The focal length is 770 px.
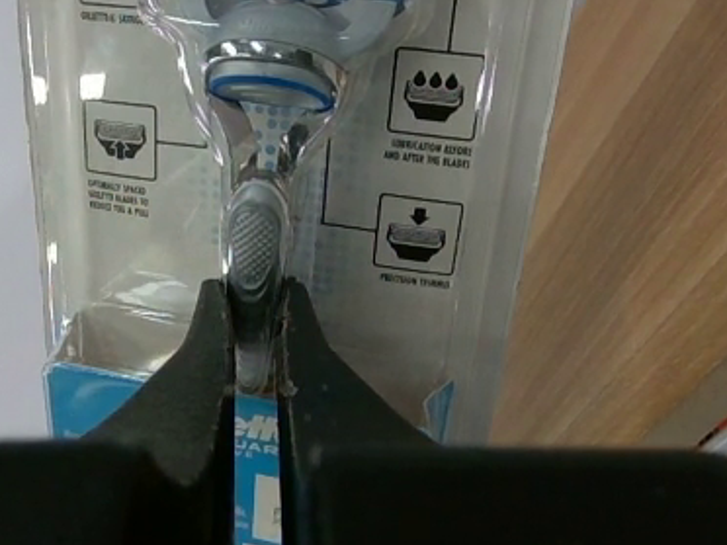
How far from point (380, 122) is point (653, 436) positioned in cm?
7.4

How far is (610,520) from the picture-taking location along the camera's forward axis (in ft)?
0.113

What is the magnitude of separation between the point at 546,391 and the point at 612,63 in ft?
0.332

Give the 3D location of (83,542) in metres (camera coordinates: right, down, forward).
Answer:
(-0.014, 0.013, 0.037)

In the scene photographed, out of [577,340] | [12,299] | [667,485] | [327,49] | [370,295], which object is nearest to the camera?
[667,485]

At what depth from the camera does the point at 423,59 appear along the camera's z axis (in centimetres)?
12.8

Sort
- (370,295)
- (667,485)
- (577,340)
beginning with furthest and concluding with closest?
(577,340) > (370,295) > (667,485)

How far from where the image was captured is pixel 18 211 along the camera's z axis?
39.2 cm

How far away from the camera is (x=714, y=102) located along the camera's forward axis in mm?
161

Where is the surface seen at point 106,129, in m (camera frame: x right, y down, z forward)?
(-0.049, -0.027, 0.139)

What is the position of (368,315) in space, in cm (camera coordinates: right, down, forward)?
(0.1, 0.8, 15.1)

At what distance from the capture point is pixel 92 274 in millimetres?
151

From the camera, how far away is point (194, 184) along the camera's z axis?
5.60 inches

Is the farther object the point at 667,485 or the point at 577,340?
the point at 577,340

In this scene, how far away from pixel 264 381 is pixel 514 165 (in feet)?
0.194

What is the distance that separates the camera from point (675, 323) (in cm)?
14.8

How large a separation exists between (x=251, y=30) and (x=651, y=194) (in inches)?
3.90

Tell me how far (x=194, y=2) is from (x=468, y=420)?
0.097 metres

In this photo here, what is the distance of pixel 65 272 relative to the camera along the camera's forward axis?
15.1cm

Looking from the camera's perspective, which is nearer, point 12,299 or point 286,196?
point 286,196

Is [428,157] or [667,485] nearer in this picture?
[667,485]

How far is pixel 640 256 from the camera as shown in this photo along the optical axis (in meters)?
0.170

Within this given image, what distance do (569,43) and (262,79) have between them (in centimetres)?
18.9
